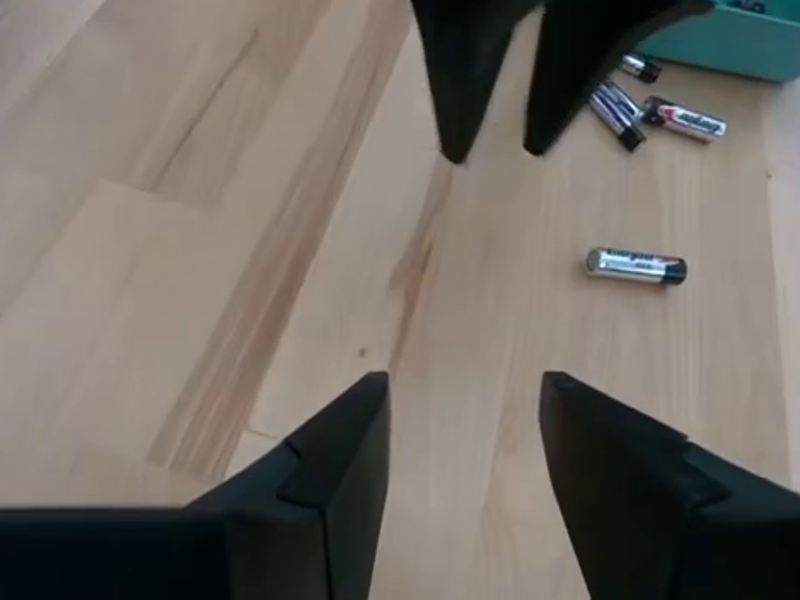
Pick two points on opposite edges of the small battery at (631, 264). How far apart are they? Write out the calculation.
Real size ≈ 5.2 cm
Edge pixels: (587, 260), (686, 271)
Size in the image = sqrt((686 - 587)^2 + (271 - 260)^2) = 100 px
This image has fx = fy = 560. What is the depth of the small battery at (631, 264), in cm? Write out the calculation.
Distance = focal length * real size / size in the image = 560 * 5.2 / 100 = 29.1 cm
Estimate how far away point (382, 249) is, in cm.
25.0
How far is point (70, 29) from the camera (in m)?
0.261
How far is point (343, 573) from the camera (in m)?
0.068
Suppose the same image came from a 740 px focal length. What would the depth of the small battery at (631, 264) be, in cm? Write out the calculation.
Distance = focal length * real size / size in the image = 740 * 5.2 / 100 = 38.5 cm
